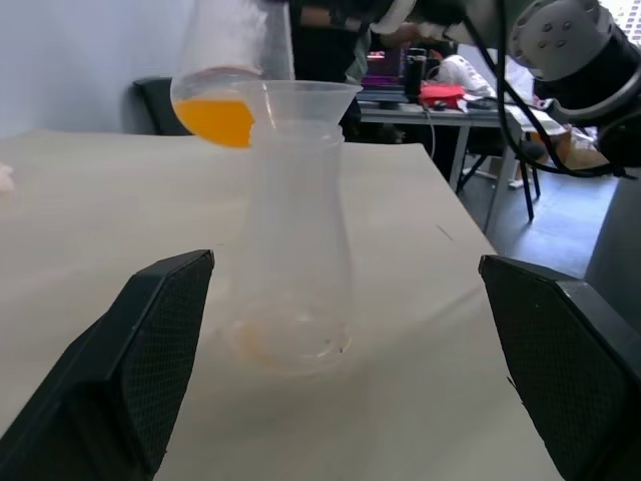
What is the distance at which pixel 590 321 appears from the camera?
2.53 inches

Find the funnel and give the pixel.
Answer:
(301, 97)

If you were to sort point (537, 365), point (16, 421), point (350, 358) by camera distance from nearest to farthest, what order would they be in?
point (16, 421), point (537, 365), point (350, 358)

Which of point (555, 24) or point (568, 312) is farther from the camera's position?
point (555, 24)

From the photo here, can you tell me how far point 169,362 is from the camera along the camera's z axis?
0.072 metres

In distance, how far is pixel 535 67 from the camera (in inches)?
10.89

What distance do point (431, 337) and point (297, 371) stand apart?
0.301ft

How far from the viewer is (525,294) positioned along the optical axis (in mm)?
81

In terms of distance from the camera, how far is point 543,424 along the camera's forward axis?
7.3 centimetres

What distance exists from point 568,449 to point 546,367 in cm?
1.4

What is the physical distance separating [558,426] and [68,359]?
0.082m

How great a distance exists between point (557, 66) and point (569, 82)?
0.058ft

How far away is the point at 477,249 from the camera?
38.1 centimetres

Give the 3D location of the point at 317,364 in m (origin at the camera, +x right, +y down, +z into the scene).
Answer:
(-0.001, 0.071, 0.228)

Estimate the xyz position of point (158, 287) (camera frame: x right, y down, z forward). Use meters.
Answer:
(-0.029, 0.008, 0.071)

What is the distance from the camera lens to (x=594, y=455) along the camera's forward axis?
6.2cm

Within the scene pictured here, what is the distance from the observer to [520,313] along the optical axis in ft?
0.269

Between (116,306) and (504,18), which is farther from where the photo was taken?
(504,18)
